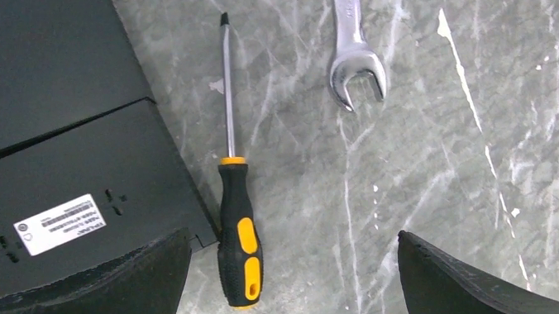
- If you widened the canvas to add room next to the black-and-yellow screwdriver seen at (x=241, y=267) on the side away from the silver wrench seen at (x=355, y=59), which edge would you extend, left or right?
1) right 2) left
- 2
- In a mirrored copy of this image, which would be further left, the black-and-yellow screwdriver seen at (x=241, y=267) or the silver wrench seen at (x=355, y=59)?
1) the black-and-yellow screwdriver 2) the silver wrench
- 2
